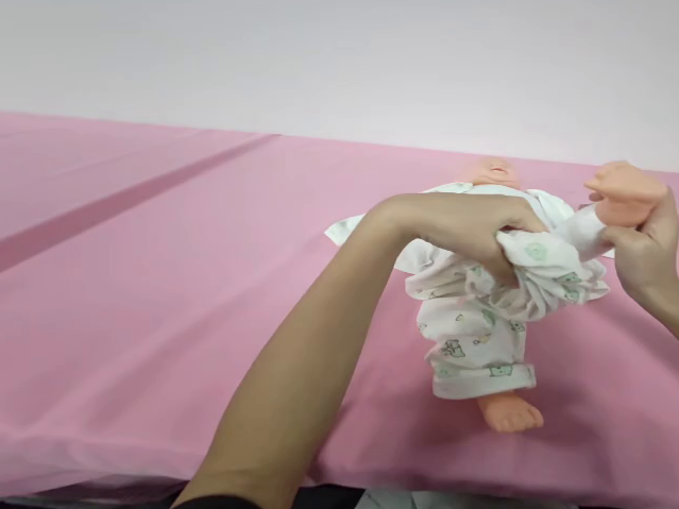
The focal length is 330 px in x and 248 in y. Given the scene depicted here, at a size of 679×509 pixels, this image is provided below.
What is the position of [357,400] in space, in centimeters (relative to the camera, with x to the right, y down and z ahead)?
(1.8, 15.5, 30.5)

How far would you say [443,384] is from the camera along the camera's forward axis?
0.27 metres

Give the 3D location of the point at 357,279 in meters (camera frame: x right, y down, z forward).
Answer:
(0.012, 0.020, 0.215)

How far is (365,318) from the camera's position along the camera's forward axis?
23.4cm

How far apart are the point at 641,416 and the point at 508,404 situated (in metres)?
0.13

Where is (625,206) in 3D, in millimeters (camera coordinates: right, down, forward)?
(198, -41, 183)

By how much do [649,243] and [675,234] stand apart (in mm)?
34

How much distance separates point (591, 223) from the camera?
0.720 feet

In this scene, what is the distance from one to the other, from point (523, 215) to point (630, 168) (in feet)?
0.29

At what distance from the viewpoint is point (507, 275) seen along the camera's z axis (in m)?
0.21

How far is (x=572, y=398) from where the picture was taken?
10.20 inches

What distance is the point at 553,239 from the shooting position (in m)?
0.18

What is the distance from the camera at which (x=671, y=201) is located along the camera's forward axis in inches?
6.91

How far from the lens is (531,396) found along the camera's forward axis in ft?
0.88

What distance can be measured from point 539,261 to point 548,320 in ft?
0.65

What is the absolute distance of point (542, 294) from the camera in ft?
0.68

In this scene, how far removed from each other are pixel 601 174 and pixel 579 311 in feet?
0.77
